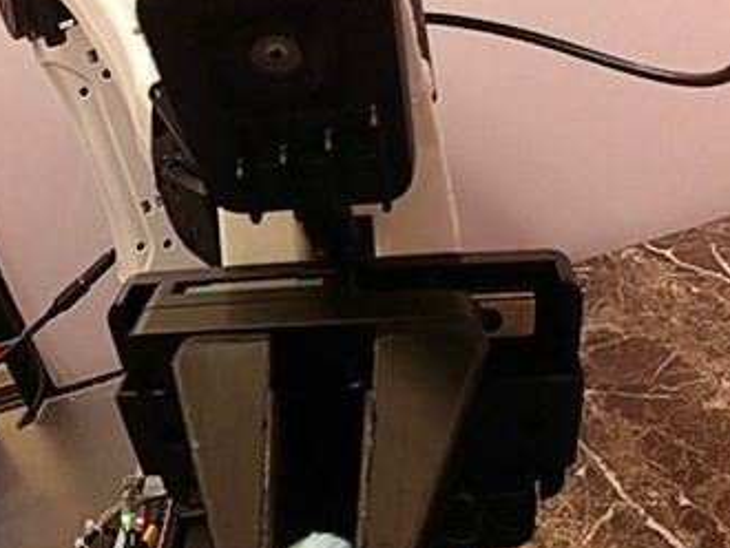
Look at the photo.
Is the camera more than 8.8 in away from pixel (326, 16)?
No
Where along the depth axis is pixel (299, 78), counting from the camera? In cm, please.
10.5 cm, roughly.
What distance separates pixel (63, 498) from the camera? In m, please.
Approximately 0.579 m.
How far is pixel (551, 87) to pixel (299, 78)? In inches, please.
Straight line: 25.3 in.
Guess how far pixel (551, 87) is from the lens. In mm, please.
I'd say 701 mm.
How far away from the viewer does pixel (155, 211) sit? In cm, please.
It's about 47.0 cm away.
